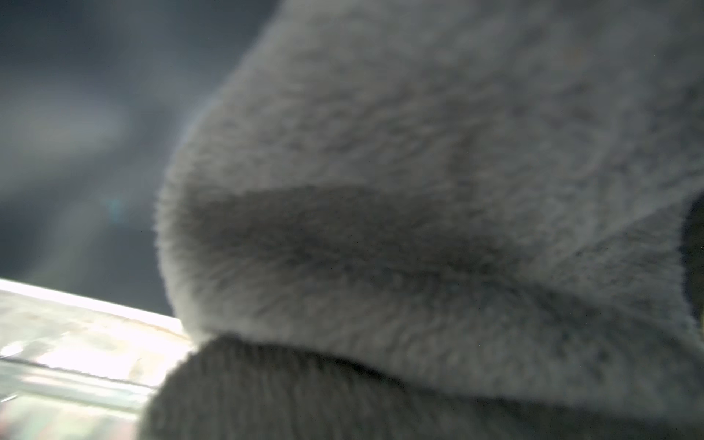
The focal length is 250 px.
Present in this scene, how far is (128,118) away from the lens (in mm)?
60

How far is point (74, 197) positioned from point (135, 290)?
0.04 metres

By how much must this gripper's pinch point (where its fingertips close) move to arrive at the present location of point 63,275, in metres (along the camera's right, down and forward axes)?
(-0.117, -0.028, 0.007)

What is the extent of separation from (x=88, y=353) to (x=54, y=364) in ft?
0.16

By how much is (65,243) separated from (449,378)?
13.2 centimetres

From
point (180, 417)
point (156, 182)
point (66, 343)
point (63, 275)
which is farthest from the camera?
point (66, 343)

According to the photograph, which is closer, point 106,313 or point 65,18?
point 65,18

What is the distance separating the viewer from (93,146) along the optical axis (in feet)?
0.21

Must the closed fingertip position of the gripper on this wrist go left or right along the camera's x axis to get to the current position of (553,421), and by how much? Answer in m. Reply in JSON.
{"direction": "right", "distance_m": 0.045}

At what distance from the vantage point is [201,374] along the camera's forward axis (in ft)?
0.17

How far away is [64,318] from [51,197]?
89 millimetres

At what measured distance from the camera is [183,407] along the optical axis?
4.5cm

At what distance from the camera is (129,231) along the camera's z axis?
83 millimetres

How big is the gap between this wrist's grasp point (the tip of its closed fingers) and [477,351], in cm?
5.5

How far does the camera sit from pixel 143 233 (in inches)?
3.26

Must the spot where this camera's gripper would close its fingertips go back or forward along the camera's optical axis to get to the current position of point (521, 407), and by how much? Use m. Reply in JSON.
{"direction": "back", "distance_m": 0.041}

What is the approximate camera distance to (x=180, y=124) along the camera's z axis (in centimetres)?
5.9

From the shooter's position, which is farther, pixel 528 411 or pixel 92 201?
pixel 92 201

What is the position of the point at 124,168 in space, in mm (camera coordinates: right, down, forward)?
(-61, -13, 68)

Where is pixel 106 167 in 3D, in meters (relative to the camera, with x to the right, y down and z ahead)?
(-0.066, -0.013, 0.069)

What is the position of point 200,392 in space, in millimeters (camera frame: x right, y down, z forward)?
(-28, 32, 48)

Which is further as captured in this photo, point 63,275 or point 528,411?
point 63,275

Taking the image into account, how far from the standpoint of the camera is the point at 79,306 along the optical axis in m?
0.12

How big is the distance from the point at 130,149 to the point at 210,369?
0.183 ft

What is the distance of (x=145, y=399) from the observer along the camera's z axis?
0.20 metres

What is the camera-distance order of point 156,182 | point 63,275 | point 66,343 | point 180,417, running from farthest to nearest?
point 66,343 → point 63,275 → point 156,182 → point 180,417

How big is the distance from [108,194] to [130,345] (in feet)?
0.35
